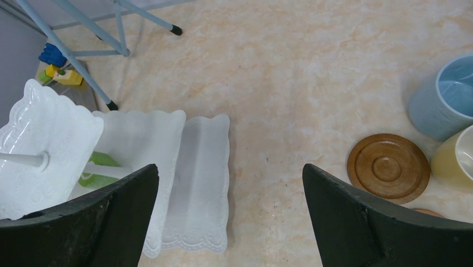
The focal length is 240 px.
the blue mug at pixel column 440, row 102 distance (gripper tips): 31 centimetres.
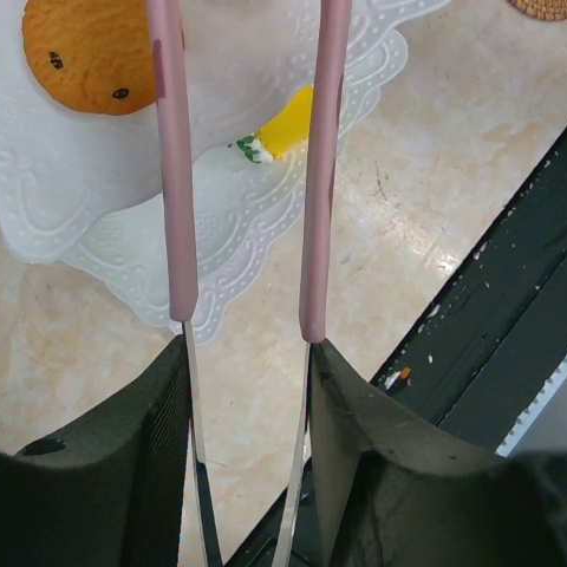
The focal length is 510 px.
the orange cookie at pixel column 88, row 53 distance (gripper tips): 9 centimetres.
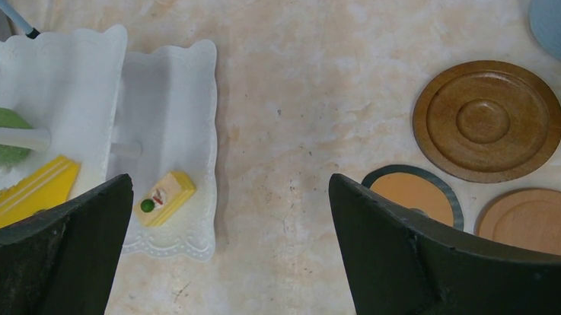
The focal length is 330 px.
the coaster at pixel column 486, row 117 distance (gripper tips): 27 centimetres.
